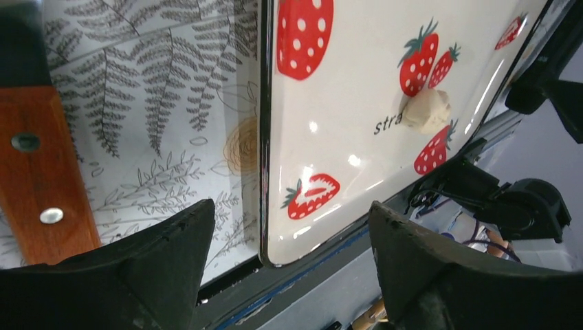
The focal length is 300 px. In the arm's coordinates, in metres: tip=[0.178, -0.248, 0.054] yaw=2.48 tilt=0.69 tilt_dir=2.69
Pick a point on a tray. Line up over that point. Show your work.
Tray: pixel (359, 53)
Going straight down, the gripper lands at: (259, 176)
Gap right in the picture ≈ 0.087 m
Gap up in the picture ≈ 0.044 m
Picture right, in the arm's axes = (cos(yaw), sin(yaw)) = (cos(2.48), sin(2.48)) = (-0.789, 0.614)
Picture up, in the arm's axes = (-sin(yaw), cos(yaw)) = (-0.614, -0.789)
Move = gap right × picture right + gap up × picture up = 0.087 × (-0.789, 0.614) + 0.044 × (-0.614, -0.789) = (-0.096, 0.019) m
New position = tip + move = (0.178, -0.248) + (-0.096, 0.019) = (0.082, -0.229) m
Distance to move = √((-0.096)² + 0.019²) = 0.098 m
Lined up before moving (within 0.02 m)? 0.098 ≥ 0.02, so no
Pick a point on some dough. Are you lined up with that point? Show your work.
Dough: pixel (427, 109)
Going straight down, the gripper lands at: (259, 176)
Gap right in the picture ≈ 0.155 m
Gap up in the picture ≈ -0.011 m, after correcting for the viewing angle (in raw pixels, the point is above the landing spot)
Picture right, in the arm's axes = (cos(yaw), sin(yaw)) = (cos(2.48), sin(2.48)) = (-0.789, 0.614)
Picture up, in the arm's axes = (-sin(yaw), cos(yaw)) = (-0.614, -0.789)
Move = gap right × picture right + gap up × picture up = 0.155 × (-0.789, 0.614) + (-0.011) × (-0.614, -0.789) = (-0.116, 0.104) m
New position = tip + move = (0.178, -0.248) + (-0.116, 0.104) = (0.062, -0.144) m
Distance to move = √((-0.116)² + 0.104²) = 0.156 m
Lined up (within 0.02 m)? 0.156 ≥ 0.02, so no
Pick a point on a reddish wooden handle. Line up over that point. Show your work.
Reddish wooden handle: pixel (41, 181)
Going straight down, the gripper lands at: (259, 176)
Gap right in the picture ≈ -0.082 m
Gap up in the picture ≈ 0.044 m
Picture right, in the arm's axes = (cos(yaw), sin(yaw)) = (cos(2.48), sin(2.48)) = (-0.789, 0.614)
Picture up, in the arm's axes = (-sin(yaw), cos(yaw)) = (-0.614, -0.789)
Move = gap right × picture right + gap up × picture up = -0.082 × (-0.789, 0.614) + 0.044 × (-0.614, -0.789) = (0.038, -0.085) m
New position = tip + move = (0.178, -0.248) + (0.038, -0.085) = (0.216, -0.333) m
Distance to move = √(0.038² + (-0.085)²) = 0.093 m
Lined up before moving (within 0.02 m)? 0.093 ≥ 0.02, so no
